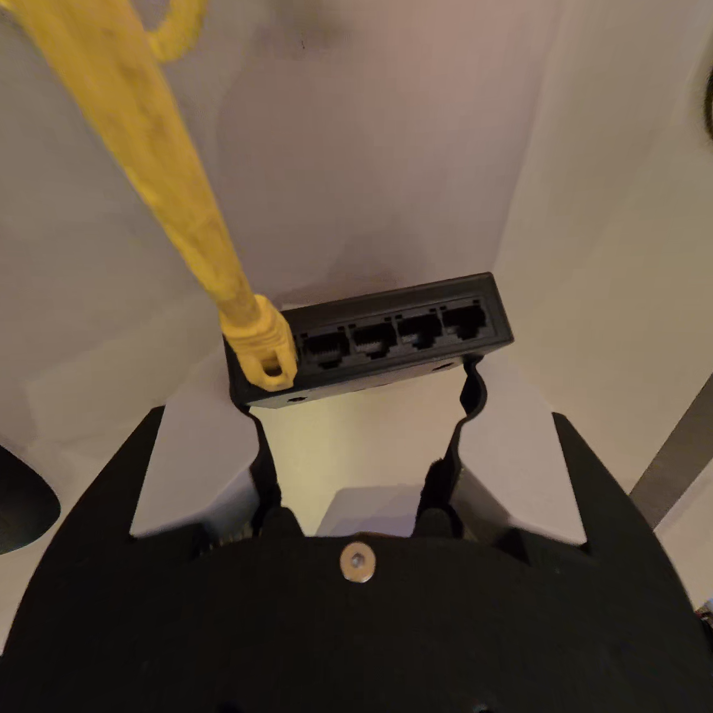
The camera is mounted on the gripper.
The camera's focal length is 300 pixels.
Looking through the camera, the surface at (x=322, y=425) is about 18.1 centimetres away.
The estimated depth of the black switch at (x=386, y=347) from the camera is 9.9 centimetres.
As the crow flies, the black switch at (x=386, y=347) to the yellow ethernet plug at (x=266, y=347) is 4.0 centimetres.
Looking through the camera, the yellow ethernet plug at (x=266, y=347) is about 7.6 centimetres away.
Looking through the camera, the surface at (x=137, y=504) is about 6.1 centimetres away.
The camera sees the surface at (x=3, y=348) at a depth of 14.4 centimetres.
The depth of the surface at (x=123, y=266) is 13.0 centimetres.
